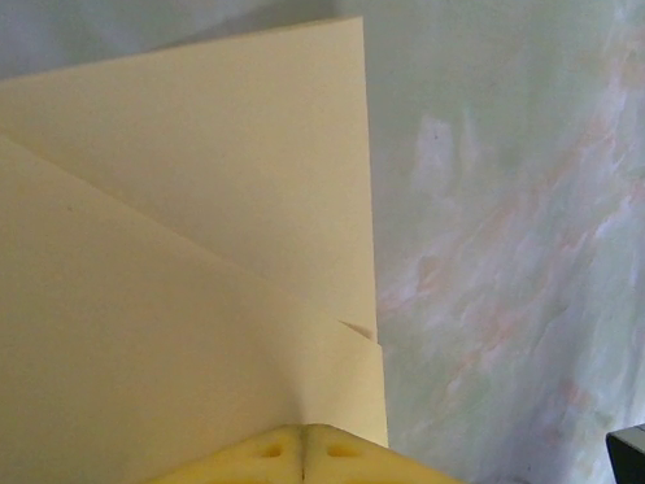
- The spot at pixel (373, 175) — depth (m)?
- 0.090 meters
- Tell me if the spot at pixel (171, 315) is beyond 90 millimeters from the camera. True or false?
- False
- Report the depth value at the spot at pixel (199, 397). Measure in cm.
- 7.3 centimeters
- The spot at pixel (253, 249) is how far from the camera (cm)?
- 7.5 centimeters
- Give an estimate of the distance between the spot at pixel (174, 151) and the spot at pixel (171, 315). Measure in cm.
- 2.2 centimeters
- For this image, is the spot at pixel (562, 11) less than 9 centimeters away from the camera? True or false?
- False
